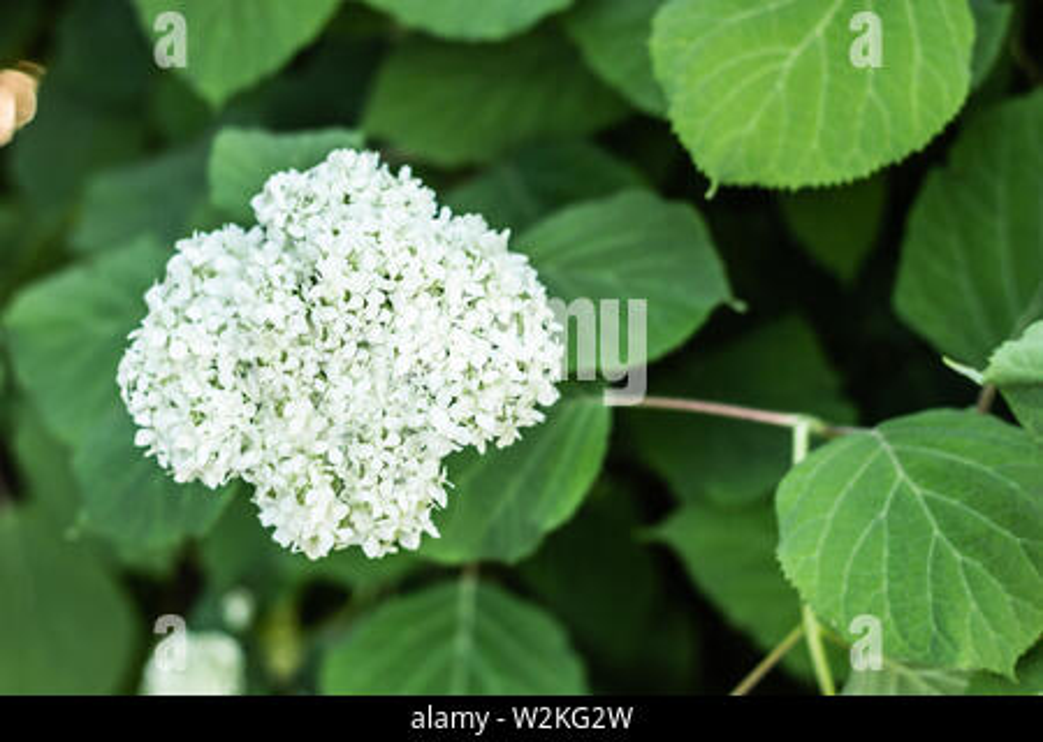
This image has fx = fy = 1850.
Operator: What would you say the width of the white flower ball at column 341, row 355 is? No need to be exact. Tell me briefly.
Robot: Looks like 14 centimeters.
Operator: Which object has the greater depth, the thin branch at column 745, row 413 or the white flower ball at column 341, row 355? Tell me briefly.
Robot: The thin branch, I'd say.
